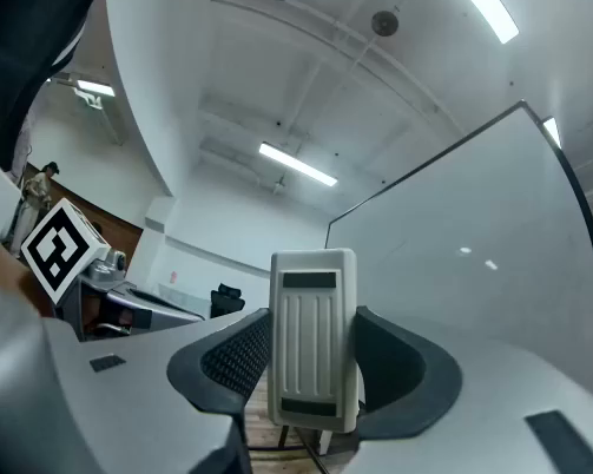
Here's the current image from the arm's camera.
From where the picture was taken, the pale grey eraser near x=314, y=338 is about nine centimetres away.
The depth at the surface at x=269, y=125 is two hundred sixty-nine centimetres.
The surface at x=430, y=248 has a depth from the camera of forty-eight centimetres.
The camera sees the surface at x=176, y=270 at a depth of three hundred seven centimetres.
The distance separating the surface at x=257, y=221 and the pale grey eraser near x=314, y=338 is roughly three hundred seventy-five centimetres.
Comparing the surface at x=416, y=272 and the surface at x=189, y=232, the smaller distance from the camera belongs to the surface at x=416, y=272.
In terms of distance to the camera, between the surface at x=370, y=130 and the surface at x=257, y=221 the larger belongs to the surface at x=257, y=221.
